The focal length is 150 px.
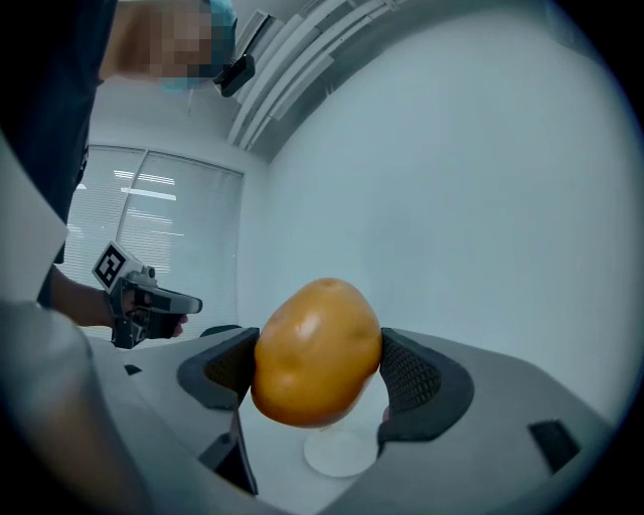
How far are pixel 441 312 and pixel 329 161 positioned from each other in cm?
101.1

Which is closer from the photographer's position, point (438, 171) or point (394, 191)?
point (438, 171)

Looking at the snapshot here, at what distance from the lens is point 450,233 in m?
0.422

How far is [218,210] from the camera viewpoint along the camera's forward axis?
136.1 cm

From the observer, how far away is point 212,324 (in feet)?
3.750

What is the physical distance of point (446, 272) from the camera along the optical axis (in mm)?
425

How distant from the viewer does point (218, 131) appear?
4.558ft

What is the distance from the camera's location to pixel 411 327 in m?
0.489

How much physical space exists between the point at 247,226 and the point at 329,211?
107.1cm

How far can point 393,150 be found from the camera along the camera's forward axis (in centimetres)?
58.5

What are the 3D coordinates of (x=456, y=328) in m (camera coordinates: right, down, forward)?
(0.441, 0.243, 0.373)

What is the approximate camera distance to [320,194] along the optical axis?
0.939 meters

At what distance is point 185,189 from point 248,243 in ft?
2.863

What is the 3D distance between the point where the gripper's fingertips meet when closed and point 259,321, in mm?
1558

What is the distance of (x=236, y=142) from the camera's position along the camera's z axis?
151.1cm

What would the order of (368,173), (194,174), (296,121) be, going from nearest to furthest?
(368,173), (194,174), (296,121)

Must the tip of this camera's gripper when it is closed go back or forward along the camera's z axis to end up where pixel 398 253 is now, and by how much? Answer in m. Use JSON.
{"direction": "forward", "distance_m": 0.450}

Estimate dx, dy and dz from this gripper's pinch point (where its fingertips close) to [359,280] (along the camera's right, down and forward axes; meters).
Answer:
(0.178, 0.063, 0.569)

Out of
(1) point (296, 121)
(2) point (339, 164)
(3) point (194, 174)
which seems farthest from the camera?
(1) point (296, 121)

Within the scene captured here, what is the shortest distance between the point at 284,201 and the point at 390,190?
97.6 cm

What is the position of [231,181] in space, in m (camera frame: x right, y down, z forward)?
(-1.025, -0.833, 1.483)

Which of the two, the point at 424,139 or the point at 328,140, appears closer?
the point at 424,139

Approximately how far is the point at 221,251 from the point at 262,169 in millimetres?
1169

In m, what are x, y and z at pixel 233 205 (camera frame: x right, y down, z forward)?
(-0.955, -0.532, 1.471)

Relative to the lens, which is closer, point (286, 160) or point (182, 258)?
point (182, 258)

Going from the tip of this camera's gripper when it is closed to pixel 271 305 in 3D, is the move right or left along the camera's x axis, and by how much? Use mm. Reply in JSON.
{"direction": "left", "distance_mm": 450}

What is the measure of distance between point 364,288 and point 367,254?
0.486 feet
